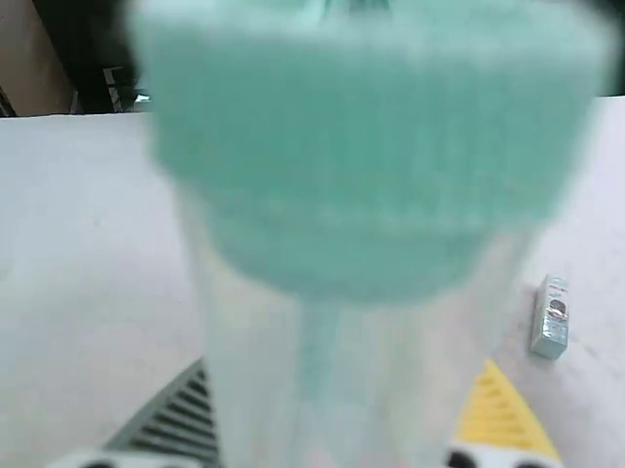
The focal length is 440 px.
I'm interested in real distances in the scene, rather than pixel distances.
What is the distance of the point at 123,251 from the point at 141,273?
0.026 m

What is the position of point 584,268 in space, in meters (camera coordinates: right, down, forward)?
(0.191, 0.022, 0.312)

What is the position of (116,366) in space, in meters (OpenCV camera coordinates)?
(-0.110, 0.073, 0.249)

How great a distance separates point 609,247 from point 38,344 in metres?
0.390

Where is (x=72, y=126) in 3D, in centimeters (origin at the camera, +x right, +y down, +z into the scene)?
(-22.6, -10.5, 41.7)

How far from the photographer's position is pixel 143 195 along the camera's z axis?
0.352m

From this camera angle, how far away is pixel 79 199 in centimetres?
34.5

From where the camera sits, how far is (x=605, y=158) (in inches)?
16.15

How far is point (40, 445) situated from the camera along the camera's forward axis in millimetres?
218

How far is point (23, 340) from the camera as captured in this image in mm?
258

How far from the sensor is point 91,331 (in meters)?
0.264

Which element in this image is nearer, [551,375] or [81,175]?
[551,375]

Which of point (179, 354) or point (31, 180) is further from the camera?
point (31, 180)

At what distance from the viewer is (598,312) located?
0.285 metres

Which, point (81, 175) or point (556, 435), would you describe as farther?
point (81, 175)

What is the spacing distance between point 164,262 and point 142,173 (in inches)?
4.21

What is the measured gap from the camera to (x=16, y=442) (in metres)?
0.218

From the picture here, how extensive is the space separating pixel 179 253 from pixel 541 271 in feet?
0.833

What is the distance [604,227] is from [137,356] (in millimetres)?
347

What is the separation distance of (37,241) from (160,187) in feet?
0.312

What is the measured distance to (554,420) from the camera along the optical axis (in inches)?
9.22
